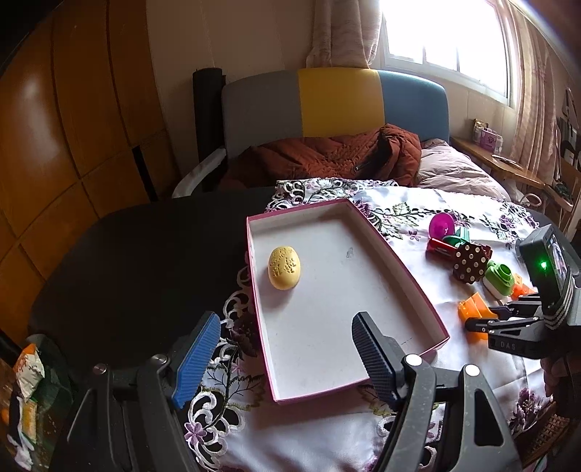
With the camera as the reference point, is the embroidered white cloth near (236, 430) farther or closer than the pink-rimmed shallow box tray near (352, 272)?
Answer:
closer
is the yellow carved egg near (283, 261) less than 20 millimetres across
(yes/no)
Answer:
no
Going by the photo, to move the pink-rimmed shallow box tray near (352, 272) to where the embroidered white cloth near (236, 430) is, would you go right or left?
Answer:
left
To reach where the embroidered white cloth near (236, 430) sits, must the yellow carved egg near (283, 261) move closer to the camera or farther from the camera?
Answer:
closer
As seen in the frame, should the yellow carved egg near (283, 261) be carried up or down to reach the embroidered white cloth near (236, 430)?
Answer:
down
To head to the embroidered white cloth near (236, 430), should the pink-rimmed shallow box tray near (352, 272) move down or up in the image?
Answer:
down
